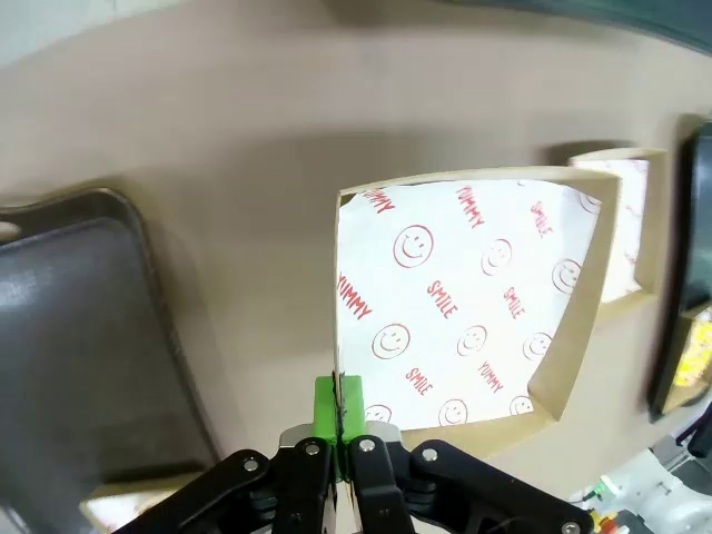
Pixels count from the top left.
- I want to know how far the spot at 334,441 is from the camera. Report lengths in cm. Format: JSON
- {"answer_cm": 11.0}
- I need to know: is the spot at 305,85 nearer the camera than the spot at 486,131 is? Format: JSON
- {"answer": true}
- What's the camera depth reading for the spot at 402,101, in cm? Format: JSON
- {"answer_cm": 24.2}
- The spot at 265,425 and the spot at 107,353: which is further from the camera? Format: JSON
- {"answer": "spot at 265,425"}
